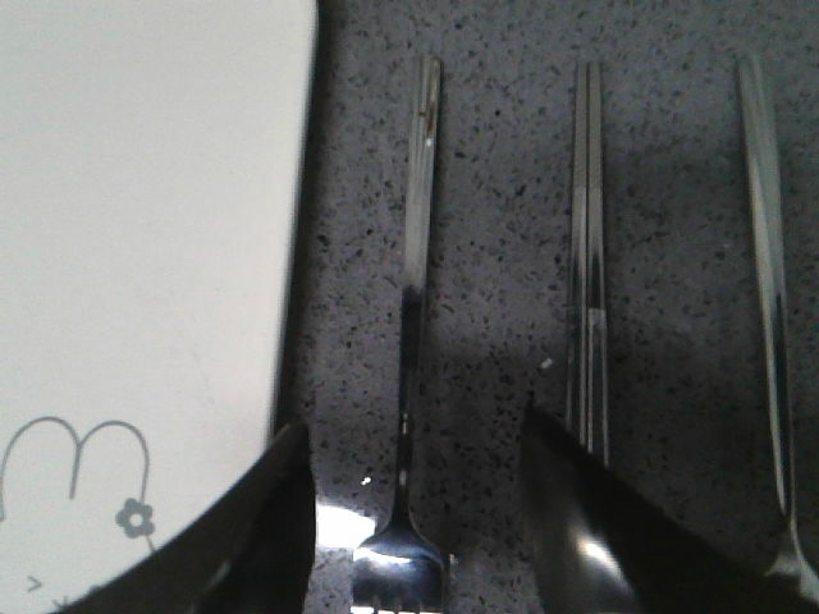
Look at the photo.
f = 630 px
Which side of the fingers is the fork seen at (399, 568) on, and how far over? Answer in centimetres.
Left: 0.5 cm.

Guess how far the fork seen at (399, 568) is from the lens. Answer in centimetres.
16.6 cm.

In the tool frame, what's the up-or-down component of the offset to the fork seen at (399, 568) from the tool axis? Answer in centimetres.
Down: 5.6 cm.

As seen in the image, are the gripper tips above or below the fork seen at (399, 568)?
Above.

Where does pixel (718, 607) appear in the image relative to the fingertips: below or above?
Below.

